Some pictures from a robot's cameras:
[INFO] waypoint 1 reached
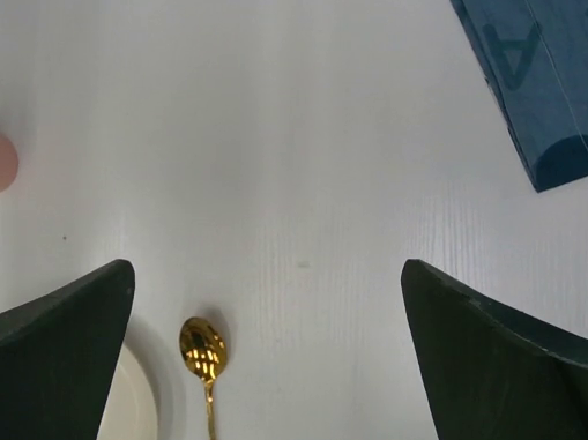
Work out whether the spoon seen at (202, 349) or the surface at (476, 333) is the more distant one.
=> spoon seen at (202, 349)
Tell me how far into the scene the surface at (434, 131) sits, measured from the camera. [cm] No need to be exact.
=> 39
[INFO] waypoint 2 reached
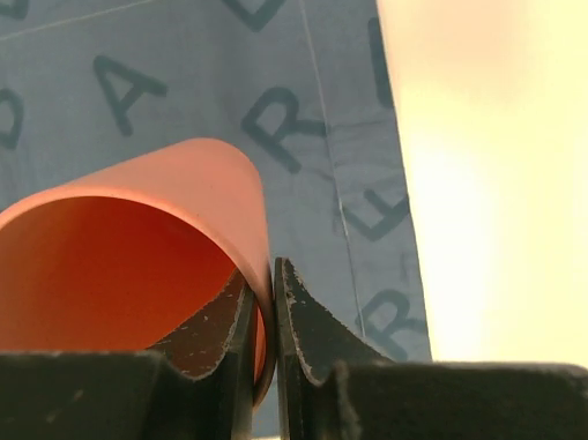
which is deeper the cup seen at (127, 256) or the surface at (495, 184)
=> surface at (495, 184)
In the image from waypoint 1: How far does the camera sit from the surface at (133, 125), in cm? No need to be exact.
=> 42
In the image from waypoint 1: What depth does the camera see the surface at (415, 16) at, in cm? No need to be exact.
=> 39
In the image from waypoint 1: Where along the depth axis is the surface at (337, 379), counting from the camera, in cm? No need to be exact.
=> 41
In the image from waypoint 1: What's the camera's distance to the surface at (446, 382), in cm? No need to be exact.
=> 12
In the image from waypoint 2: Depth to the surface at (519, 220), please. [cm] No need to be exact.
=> 33
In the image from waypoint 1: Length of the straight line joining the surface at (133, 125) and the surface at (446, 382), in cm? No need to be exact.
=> 39
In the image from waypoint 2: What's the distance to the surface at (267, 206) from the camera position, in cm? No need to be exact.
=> 35
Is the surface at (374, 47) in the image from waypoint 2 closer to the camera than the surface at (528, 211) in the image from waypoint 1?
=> yep
